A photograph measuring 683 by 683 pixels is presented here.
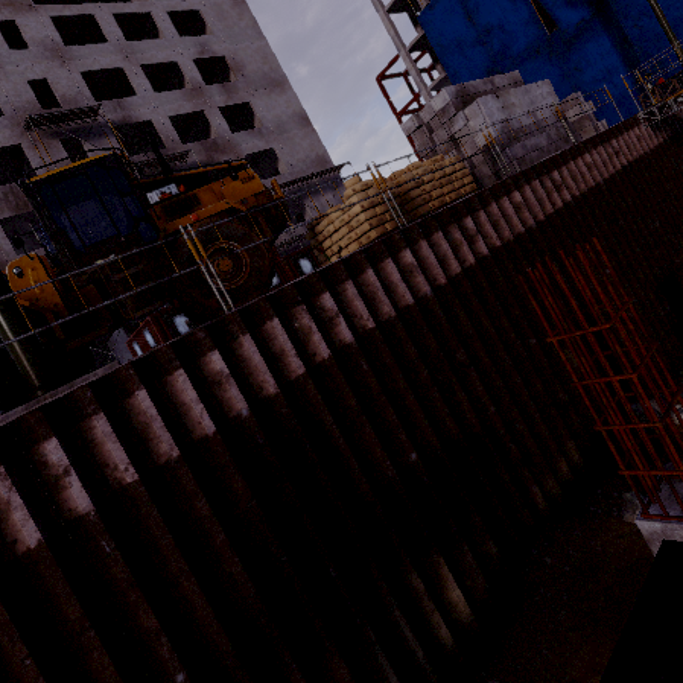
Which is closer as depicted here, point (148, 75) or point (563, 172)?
point (563, 172)

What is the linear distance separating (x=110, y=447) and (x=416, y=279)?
215 inches

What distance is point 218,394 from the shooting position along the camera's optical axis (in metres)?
6.49

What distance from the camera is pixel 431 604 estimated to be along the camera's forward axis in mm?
7440

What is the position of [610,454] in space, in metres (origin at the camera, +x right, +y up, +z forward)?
(5.30, -2.16, 9.74)

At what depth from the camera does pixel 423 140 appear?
13683 millimetres

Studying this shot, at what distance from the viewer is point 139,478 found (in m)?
5.73

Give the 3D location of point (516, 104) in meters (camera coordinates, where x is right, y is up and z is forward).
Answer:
(4.90, 6.67, 12.89)

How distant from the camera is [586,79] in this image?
30.5 meters

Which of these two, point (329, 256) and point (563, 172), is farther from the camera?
point (563, 172)

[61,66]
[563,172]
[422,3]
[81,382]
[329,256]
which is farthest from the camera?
[422,3]

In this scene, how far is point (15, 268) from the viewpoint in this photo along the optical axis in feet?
28.7

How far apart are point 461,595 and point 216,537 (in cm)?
400

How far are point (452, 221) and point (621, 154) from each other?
27.9ft

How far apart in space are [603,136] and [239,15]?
34807 mm

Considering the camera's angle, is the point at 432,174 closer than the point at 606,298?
No

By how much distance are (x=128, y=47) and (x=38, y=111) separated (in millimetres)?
8108

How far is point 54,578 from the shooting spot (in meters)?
5.18

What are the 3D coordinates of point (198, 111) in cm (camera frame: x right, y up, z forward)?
(-1029, 1664, 3371)

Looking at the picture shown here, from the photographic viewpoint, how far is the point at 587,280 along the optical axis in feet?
38.0

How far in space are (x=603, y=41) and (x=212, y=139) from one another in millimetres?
26727

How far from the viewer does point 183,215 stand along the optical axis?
9877 mm

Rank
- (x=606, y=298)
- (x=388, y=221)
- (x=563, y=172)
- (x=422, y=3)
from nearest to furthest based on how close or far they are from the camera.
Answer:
(x=606, y=298), (x=388, y=221), (x=563, y=172), (x=422, y=3)
